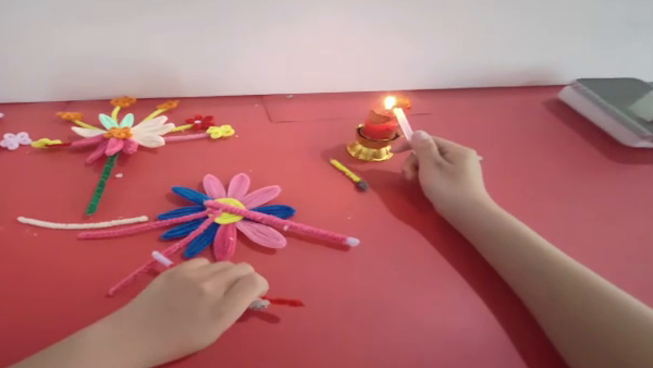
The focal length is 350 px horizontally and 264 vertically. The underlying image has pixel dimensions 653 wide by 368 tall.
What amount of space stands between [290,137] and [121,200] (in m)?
0.25

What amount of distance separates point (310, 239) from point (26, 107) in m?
0.53

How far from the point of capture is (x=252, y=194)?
0.38 meters

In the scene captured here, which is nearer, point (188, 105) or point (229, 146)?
point (229, 146)

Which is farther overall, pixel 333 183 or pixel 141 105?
pixel 141 105

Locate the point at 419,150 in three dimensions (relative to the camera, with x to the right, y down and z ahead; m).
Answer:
(0.088, -0.046, 0.411)

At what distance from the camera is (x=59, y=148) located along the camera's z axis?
392 millimetres

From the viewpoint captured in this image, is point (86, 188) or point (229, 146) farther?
point (229, 146)

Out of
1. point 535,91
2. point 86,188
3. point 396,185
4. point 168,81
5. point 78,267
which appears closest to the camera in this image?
point 78,267

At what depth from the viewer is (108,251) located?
30.4cm

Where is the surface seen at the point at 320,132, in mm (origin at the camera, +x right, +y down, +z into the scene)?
(-9, -94, 511)

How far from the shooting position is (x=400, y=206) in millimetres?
425

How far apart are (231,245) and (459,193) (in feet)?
0.71

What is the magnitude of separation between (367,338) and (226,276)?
12.7cm

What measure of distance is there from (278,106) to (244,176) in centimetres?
21.0

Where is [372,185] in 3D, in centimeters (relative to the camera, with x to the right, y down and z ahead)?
(4.7, 0.1, 44.6)

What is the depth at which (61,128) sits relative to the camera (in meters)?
0.42

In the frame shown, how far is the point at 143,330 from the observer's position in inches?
8.61

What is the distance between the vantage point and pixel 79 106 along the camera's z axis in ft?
1.56

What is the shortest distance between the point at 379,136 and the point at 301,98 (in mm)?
187

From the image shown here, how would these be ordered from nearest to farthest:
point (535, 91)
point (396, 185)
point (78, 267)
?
1. point (78, 267)
2. point (396, 185)
3. point (535, 91)

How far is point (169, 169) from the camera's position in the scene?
1.326 feet

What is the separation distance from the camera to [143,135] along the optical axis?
422mm
